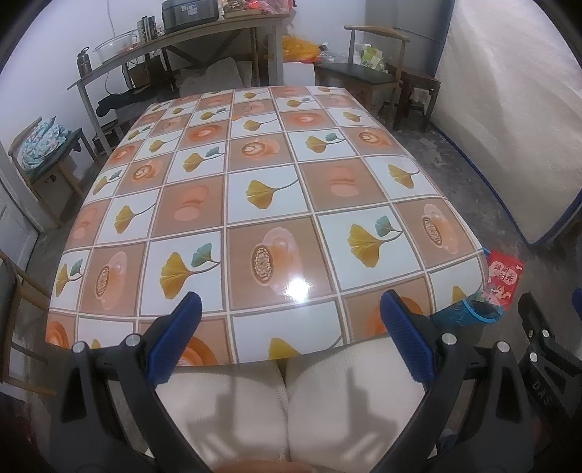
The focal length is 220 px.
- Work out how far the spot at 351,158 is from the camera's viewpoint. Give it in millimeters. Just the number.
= 313
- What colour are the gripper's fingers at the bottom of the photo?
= Black
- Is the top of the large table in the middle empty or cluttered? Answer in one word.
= Empty
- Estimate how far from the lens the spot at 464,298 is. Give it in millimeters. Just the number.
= 191
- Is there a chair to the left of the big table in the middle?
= Yes, there is.
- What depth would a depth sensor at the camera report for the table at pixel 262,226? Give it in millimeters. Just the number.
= 240
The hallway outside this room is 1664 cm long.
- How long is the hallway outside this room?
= The hallway is 1664 cm long.
